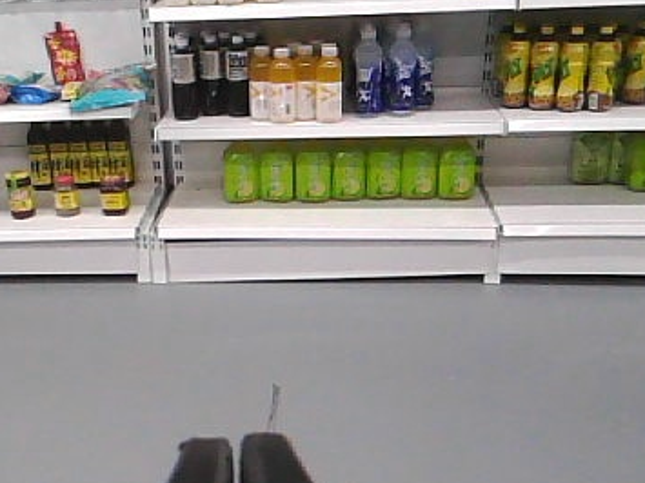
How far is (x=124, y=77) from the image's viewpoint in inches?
97.16

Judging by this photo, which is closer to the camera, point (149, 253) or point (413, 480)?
point (413, 480)

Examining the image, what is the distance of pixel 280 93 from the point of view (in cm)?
230.4

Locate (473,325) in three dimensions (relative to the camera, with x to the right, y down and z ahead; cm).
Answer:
(35.7, 20.3, 219.4)

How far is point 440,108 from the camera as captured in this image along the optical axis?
8.026ft

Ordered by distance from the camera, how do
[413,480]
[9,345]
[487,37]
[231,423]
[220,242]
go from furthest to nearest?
[487,37] → [220,242] → [9,345] → [231,423] → [413,480]

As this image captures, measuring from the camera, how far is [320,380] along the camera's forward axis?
196.5cm

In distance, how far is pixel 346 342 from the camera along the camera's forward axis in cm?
211.7

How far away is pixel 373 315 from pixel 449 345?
0.226 m

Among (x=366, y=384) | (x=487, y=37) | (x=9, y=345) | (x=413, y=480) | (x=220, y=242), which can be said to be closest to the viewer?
(x=413, y=480)

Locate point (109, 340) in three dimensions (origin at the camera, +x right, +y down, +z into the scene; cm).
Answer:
(-51.2, 23.9, 212.4)

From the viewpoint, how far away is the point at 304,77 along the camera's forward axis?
231.2 centimetres

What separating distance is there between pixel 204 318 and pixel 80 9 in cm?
98.8

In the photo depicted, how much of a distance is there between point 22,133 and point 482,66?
134.6 centimetres

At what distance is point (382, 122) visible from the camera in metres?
2.338

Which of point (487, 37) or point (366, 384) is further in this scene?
point (487, 37)

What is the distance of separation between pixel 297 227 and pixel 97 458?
2.922 feet

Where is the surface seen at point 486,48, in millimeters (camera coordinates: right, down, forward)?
(445, -533, 2578)

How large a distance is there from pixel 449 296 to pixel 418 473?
29.15 inches

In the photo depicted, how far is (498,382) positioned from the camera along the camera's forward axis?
77.31 inches

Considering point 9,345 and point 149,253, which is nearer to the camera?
point 9,345

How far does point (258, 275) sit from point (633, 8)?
1.169 metres

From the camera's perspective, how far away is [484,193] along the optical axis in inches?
101.37
